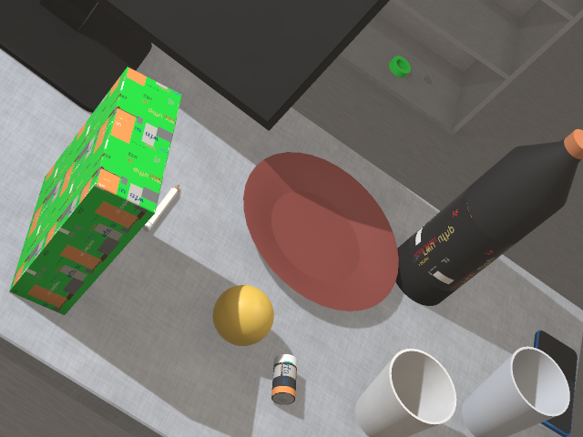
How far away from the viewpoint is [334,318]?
156.4cm

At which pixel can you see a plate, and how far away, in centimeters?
(321, 231), 162.3 centimeters

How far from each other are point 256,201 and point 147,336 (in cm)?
25.4

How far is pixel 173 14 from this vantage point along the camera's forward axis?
1.494 metres

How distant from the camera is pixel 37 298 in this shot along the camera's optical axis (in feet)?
4.388

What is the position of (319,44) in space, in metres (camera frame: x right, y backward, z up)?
(0.031, -1.457, 0.192)

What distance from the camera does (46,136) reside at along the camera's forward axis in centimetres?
147.1

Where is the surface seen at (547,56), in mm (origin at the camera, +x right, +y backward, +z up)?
(727, -3763, 460)

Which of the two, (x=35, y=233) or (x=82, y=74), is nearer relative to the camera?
(x=35, y=233)

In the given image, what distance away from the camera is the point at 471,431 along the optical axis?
1.584m

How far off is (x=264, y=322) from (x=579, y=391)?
180.9cm

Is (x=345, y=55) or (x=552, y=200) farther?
(x=345, y=55)

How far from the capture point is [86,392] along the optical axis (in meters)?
1.330

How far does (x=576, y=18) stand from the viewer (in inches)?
118.17

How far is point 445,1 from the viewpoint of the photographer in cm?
317.6

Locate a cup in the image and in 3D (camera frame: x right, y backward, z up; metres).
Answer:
(415, 392), at (0.143, -1.516, -0.200)

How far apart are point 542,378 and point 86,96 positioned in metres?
0.632

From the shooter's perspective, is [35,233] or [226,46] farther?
[226,46]

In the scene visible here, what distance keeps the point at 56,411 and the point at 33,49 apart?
93.4cm
